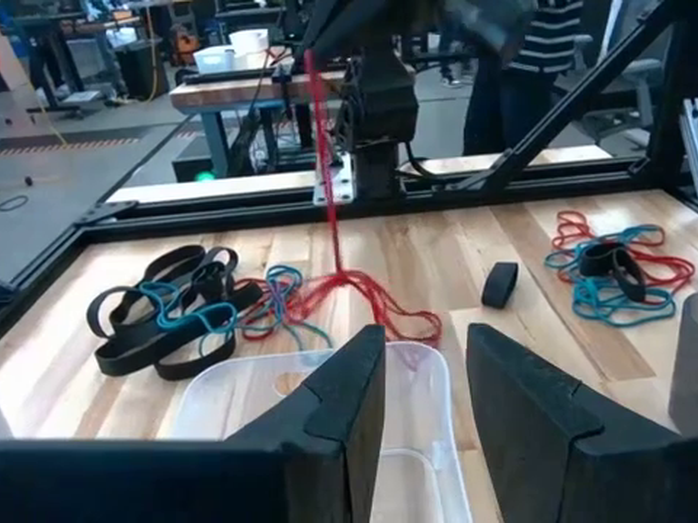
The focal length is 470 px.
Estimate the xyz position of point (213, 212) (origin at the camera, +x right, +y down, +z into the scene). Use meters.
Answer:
(-0.169, -0.061, 0.608)

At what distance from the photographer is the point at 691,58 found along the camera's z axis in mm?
487

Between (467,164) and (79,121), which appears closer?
(467,164)

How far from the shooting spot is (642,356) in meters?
0.334

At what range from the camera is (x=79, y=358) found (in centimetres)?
41.7

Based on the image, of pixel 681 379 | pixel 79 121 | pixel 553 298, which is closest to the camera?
pixel 681 379

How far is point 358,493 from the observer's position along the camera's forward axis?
2.70 inches

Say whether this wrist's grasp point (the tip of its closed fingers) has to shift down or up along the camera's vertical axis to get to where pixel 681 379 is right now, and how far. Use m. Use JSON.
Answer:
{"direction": "down", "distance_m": 0.053}

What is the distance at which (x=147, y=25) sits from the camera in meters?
5.413

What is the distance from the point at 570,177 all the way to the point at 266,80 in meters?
1.204

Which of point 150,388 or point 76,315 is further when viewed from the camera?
point 76,315

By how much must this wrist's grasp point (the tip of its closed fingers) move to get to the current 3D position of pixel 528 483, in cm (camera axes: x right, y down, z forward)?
(0.8, 1.4, -3.8)

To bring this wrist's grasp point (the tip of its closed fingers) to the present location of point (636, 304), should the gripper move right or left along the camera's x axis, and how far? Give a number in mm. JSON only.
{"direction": "right", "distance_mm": 228}

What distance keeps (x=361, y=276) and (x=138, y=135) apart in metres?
4.540

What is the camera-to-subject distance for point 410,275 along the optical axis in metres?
0.467

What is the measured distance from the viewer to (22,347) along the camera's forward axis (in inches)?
17.23

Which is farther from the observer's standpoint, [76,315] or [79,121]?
[79,121]

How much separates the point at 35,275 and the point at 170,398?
26.3 centimetres

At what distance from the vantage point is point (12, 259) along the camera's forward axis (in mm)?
2607

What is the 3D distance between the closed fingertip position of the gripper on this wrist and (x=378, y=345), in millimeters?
22

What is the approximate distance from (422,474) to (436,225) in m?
0.325

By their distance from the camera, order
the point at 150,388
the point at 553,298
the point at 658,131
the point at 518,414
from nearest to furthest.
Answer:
the point at 518,414 → the point at 150,388 → the point at 553,298 → the point at 658,131

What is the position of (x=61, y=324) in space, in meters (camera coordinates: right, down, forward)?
(-0.267, 0.059, 0.460)

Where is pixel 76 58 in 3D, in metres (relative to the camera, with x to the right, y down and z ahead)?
(-3.020, -2.258, 5.494)

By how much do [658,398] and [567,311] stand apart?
105 mm

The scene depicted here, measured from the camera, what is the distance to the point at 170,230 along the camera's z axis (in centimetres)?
59.9

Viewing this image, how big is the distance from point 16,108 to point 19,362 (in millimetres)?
6053
